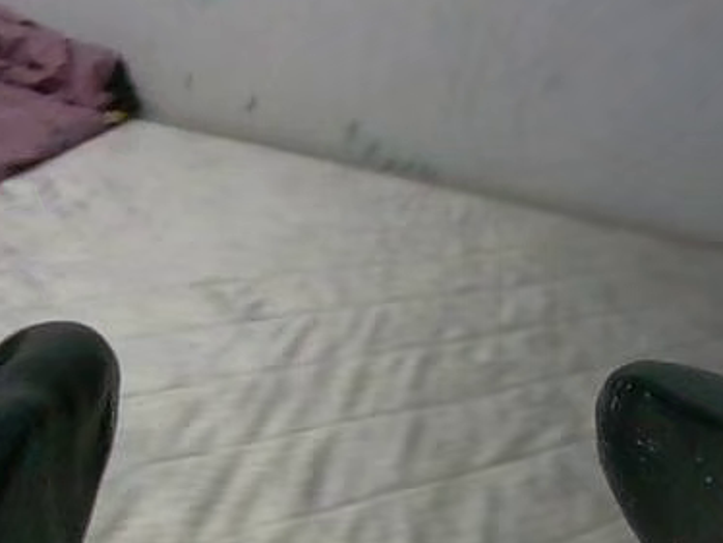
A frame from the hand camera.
### In this picture, how far from the camera is point (515, 337)? (Unit: cm) Just the number.
91.7

### Please give distance of point (157, 290) from point (459, 267). (Unit: cm) Just the number.
40.5

### Point (459, 267): how much farther than point (82, 302)? (Unit: cm) Just the number.
23.5

### Point (161, 381) is how far from point (169, 271)? (Unit: cm) Just the number.
22.0

### how far past point (161, 381) is point (169, 271), depth-wise
(Unit: cm) Just the number.
19.1

### For point (157, 290) and point (354, 171), whose distance to the camera is larger?
point (354, 171)

